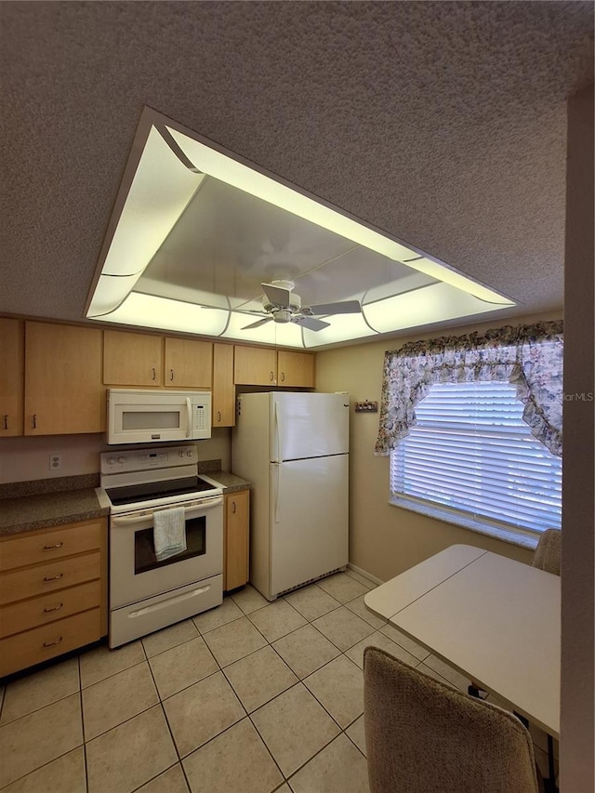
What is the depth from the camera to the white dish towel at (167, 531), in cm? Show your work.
Edge pixels: (168, 509), (171, 558)
Real span across the view ≈ 35.3 cm
Span in pixels = √((171 - 168)² + (558 - 509)²) = 49 px
Focal length ≈ 320 px
Distance = focal length · real span / span in pixels = 320 · 35.3 / 49 = 230.5 cm
